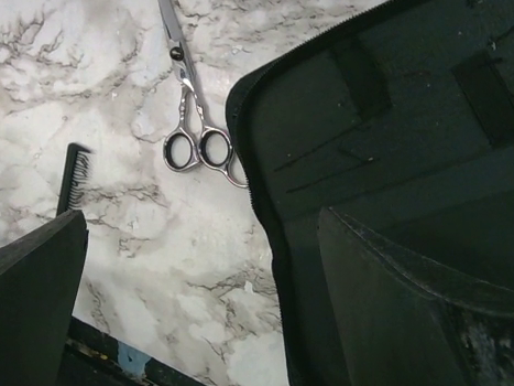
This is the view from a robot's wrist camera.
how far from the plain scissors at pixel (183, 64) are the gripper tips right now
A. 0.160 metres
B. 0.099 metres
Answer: A. 0.160 metres
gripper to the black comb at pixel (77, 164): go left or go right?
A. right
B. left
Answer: B. left
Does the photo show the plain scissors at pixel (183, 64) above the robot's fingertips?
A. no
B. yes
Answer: B. yes
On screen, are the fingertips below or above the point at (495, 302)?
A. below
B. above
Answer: B. above
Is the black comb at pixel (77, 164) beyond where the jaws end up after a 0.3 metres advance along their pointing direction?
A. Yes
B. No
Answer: B. No
